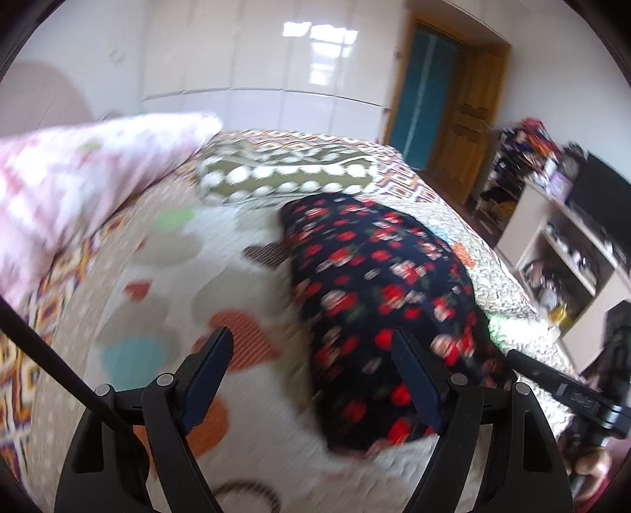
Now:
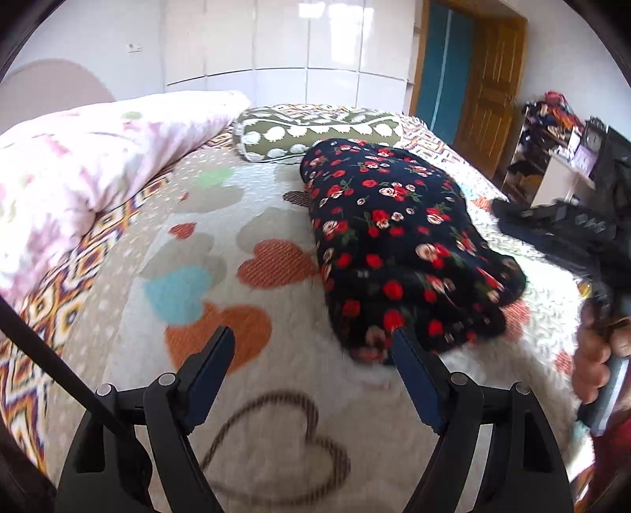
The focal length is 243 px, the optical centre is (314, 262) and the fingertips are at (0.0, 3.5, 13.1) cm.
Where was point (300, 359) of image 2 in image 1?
[261, 449]
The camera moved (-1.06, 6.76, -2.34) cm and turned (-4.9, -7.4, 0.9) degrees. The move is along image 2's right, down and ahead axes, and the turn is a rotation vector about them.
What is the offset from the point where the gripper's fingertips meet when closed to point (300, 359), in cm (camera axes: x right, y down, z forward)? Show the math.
Match in image 1: (261, 449)
Lens distortion: too large to triangulate
Estimated depth ~ 21.2 cm
Right of the camera ~ -1.3 cm
Down from the camera ~ 8.9 cm
Offset = (right, down, depth) - fingertips = (-1.3, 8.9, 21.2) - (0.0, 3.5, 13.1) = (-1.3, 5.4, 8.1) cm
Between the fingers? no
